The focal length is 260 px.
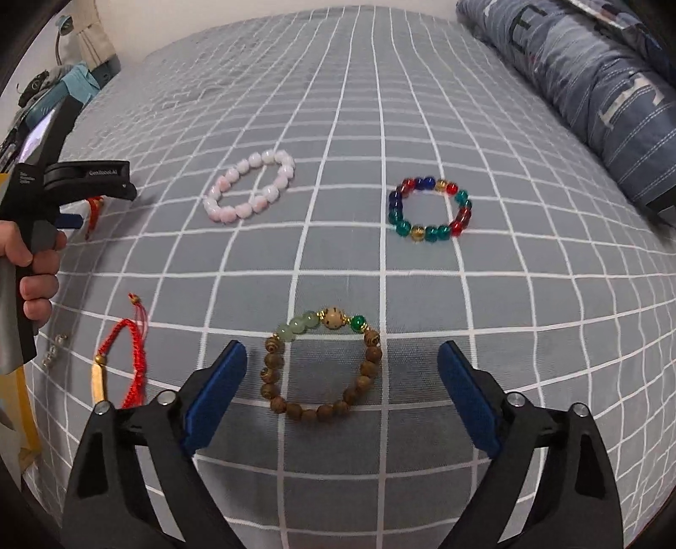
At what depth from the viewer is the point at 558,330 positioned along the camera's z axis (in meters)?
0.126

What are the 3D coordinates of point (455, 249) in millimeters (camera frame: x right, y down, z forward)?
(70, -17, 156)

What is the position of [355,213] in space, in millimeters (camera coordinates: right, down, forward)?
(7, -41, 171)

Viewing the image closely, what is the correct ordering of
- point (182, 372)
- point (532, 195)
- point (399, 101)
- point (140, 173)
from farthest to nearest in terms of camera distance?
1. point (399, 101)
2. point (140, 173)
3. point (532, 195)
4. point (182, 372)

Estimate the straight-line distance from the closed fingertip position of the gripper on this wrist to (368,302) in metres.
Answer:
0.027

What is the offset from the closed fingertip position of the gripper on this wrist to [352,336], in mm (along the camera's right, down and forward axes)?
(2, -5, 2)

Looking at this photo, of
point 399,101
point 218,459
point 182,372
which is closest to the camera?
point 218,459

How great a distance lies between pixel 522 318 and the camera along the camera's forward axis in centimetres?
13.2

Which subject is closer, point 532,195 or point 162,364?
point 162,364

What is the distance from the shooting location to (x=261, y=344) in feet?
0.421

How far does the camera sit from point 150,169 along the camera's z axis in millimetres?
218

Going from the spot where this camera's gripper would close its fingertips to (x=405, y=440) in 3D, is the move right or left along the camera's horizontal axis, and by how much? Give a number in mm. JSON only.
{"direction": "right", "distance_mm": 28}

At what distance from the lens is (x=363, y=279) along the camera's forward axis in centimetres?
14.7

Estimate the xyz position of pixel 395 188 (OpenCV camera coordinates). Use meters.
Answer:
(0.037, -0.065, 0.184)

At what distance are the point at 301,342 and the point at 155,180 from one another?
233mm

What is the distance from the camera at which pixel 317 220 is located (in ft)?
0.552

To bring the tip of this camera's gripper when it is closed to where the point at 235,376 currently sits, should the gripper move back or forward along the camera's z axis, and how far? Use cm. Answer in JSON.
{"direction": "back", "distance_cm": 3.5}

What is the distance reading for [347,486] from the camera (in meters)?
0.095

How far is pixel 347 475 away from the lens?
0.098 metres

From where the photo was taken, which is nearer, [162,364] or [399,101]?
[162,364]

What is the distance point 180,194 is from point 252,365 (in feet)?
0.552

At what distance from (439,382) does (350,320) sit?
5.7cm

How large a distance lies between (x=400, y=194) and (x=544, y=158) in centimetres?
21.8

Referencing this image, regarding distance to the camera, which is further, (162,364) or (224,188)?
(224,188)

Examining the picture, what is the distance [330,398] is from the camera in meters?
0.116

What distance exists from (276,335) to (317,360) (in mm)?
25

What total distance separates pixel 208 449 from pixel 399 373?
0.110m
